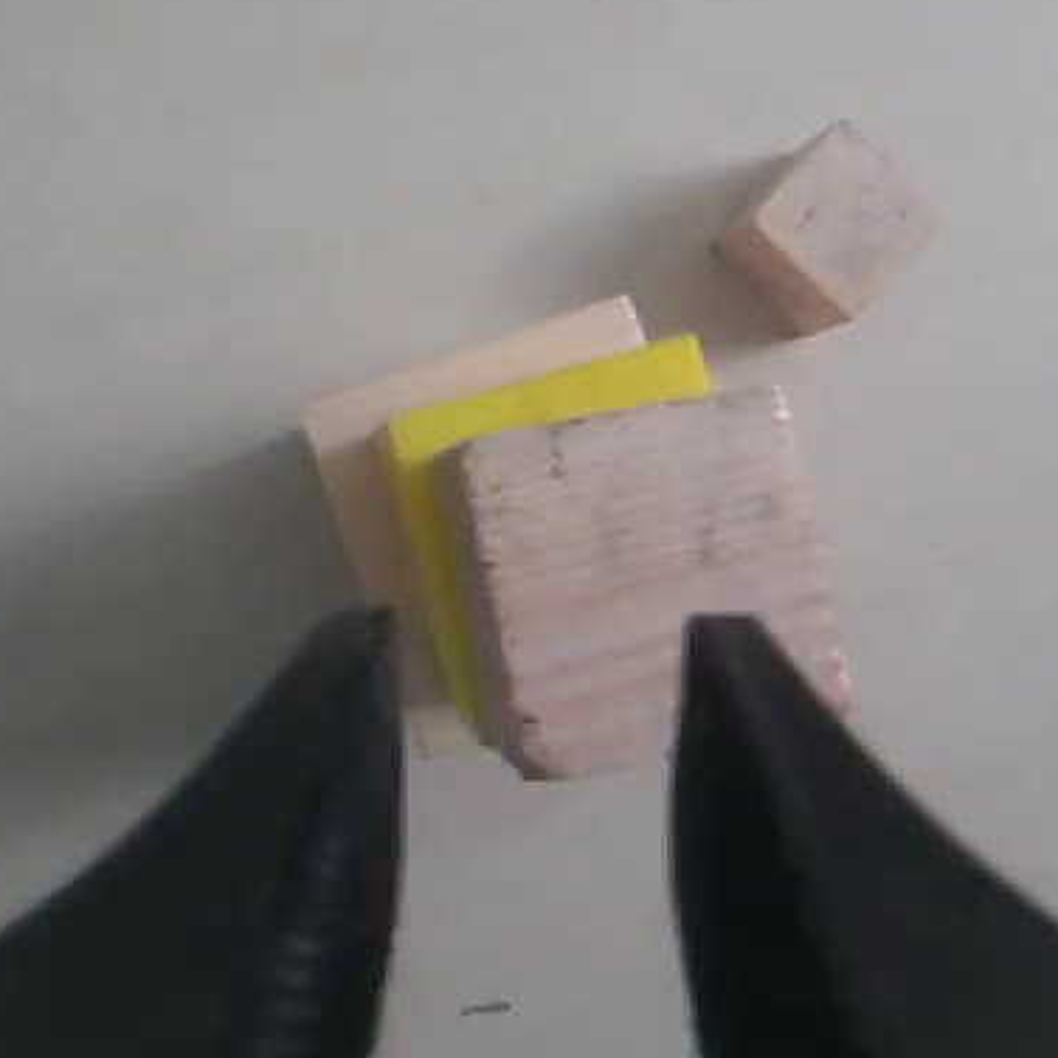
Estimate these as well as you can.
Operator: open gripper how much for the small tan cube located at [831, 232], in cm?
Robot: About 5.0 centimeters
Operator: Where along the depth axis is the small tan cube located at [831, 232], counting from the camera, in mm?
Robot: About 366 millimeters
